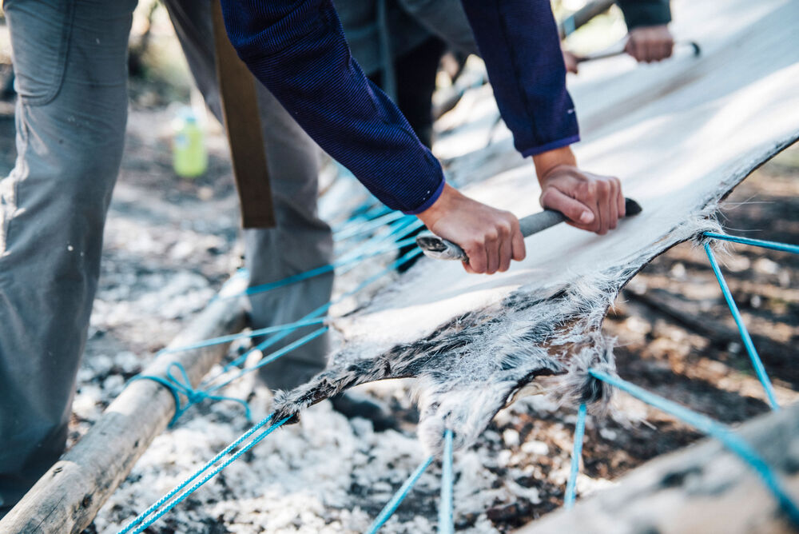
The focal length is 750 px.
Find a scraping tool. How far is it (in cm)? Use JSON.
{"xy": [525, 225], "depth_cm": 115.7}
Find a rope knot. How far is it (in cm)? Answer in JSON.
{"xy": [188, 392], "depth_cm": 141.8}
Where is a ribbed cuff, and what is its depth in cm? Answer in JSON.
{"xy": [550, 145], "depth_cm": 128.5}
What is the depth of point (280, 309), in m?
1.754
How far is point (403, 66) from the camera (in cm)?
210.7
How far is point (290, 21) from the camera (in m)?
0.998
